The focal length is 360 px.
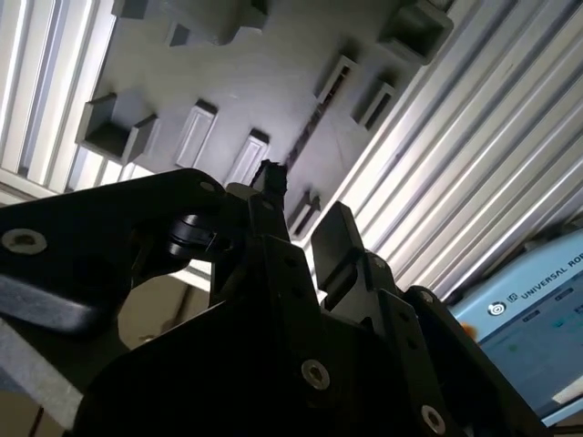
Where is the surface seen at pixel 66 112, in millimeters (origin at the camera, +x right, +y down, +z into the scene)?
(-182, -86, 290)

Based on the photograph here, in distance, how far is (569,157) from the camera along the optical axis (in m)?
0.31

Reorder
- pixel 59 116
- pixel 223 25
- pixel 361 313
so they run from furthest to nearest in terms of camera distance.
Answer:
pixel 59 116, pixel 223 25, pixel 361 313

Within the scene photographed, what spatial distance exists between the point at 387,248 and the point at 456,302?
9.3cm

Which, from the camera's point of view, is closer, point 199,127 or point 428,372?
point 428,372

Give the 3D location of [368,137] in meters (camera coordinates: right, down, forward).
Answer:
(0.064, -0.065, 0.295)

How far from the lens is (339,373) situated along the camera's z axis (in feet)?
0.21

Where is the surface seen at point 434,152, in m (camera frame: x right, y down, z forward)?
(0.124, -0.056, 0.308)

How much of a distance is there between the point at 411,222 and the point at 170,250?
283 millimetres

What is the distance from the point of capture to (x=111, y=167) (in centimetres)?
31.2

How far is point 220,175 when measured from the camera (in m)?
0.31

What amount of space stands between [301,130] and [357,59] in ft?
0.22

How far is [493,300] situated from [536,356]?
0.337ft

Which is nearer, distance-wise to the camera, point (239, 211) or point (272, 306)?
point (272, 306)

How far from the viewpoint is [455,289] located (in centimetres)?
37.7

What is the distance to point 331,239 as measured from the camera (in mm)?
138

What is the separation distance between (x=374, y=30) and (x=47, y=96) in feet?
0.85

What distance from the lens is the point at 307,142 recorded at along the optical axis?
0.968ft

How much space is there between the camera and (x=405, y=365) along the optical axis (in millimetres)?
74

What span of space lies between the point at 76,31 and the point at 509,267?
16.23 inches

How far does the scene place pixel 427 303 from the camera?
11.0 centimetres

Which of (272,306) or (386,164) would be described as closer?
(272,306)

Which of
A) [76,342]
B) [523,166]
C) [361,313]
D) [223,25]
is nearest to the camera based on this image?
[76,342]
